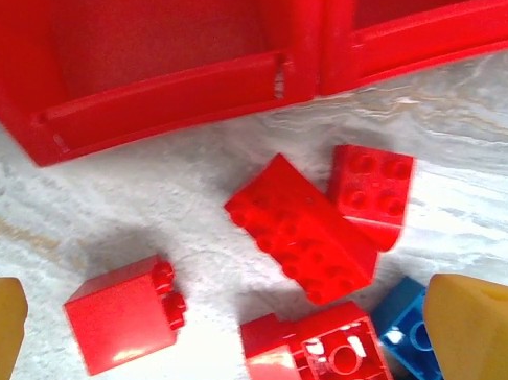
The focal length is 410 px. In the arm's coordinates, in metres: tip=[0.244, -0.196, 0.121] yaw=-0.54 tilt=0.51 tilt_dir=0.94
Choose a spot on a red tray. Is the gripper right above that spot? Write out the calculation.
Red tray: at (109, 20)
Going straight down, the gripper lands at: (212, 231)
Offset right in the image: about -0.049 m
Offset up in the image: about 0.101 m
Image right, in the arm's axes = (cos(yaw), sin(yaw)) = (cos(-0.54), sin(-0.54)) = (0.858, -0.514)
Image up, in the arm's axes = (-sin(yaw), cos(yaw)) = (0.514, 0.858)
Move = offset right * image right + offset up * image up = -0.049 * (0.858, -0.514) + 0.101 * (0.514, 0.858) = (0.010, 0.112) m
New position = tip + move = (0.244, -0.196) + (0.010, 0.112) = (0.254, -0.084) m
Length of the move = sqrt(0.010^2 + 0.112^2) = 0.112 m
Lined up (within 0.02 m)? 0.112 >= 0.02, so no
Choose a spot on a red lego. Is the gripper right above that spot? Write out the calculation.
Red lego: at (124, 312)
Going straight down, the gripper lands at: (212, 231)
Offset right in the image: about -0.036 m
Offset up in the image: about -0.029 m
Image right, in the arm's axes = (cos(yaw), sin(yaw)) = (cos(-0.54), sin(-0.54)) = (0.858, -0.514)
Image up, in the arm's axes = (-sin(yaw), cos(yaw)) = (0.514, 0.858)
Move = offset right * image right + offset up * image up = -0.036 * (0.858, -0.514) + (-0.029) * (0.514, 0.858) = (-0.046, -0.006) m
New position = tip + move = (0.244, -0.196) + (-0.046, -0.006) = (0.198, -0.202) m
Length of the move = sqrt((-0.046)^2 + (-0.006)^2) = 0.046 m
Lined up (within 0.02 m)? 0.046 >= 0.02, so no
